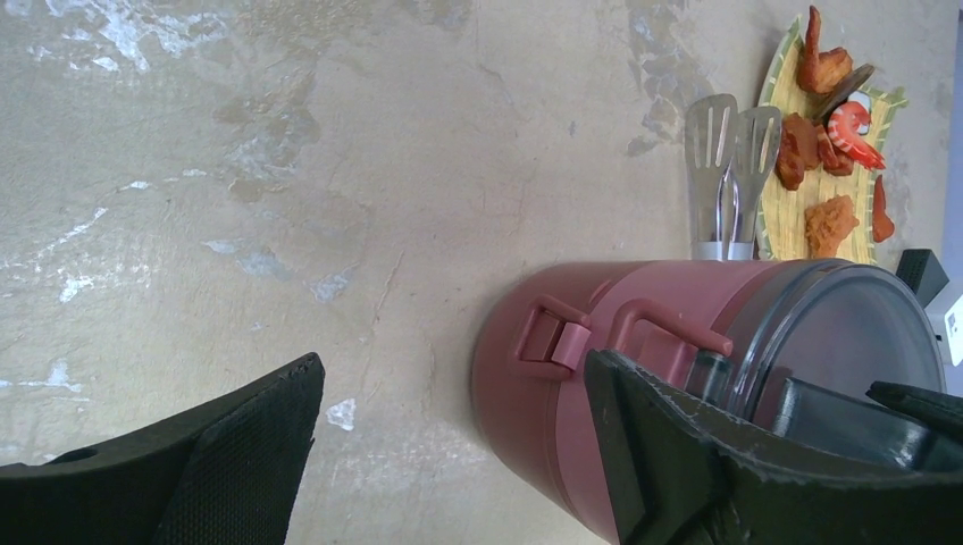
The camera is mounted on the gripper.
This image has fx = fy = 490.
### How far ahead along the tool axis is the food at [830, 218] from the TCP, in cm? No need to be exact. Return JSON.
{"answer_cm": 26}

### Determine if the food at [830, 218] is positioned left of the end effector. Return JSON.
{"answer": false}

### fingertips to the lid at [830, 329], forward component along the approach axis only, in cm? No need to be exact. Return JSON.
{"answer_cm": 2}

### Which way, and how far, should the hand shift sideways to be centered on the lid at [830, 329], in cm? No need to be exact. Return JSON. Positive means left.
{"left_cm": -13}

